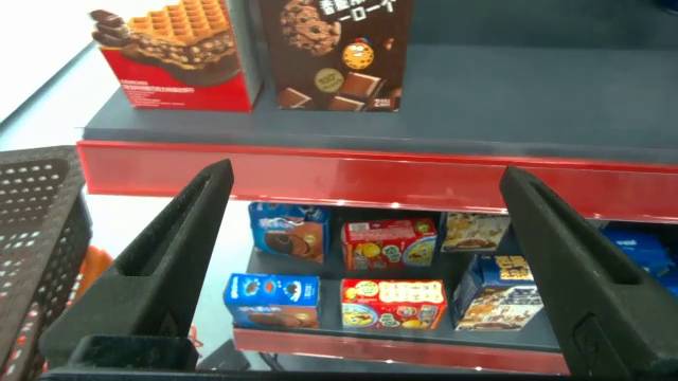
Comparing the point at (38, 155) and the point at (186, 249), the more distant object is the point at (38, 155).
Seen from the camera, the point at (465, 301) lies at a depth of fifty centimetres.
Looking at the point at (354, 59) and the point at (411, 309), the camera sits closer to the point at (354, 59).
